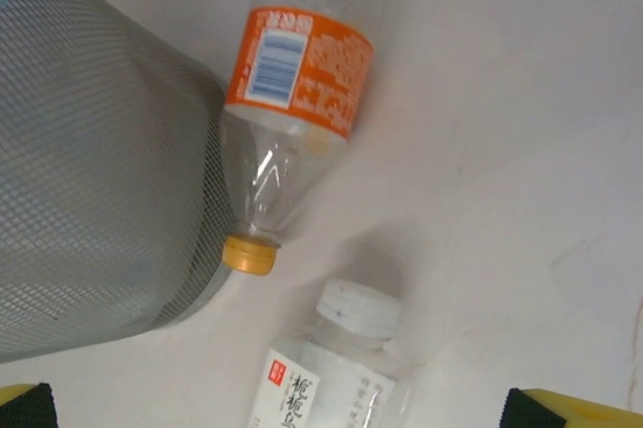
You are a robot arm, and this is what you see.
Question: With y pointing up, when moving the mouse from the white-capped bottle at pixel [327, 421] to the orange-labelled bottle at pixel [298, 67], is the vertical offset negative or positive?
Answer: positive

Question: Which of the white-capped bottle at pixel [327, 421] or the orange-labelled bottle at pixel [298, 67] leaves more empty space between itself and the bottom of the image?
Answer: the orange-labelled bottle

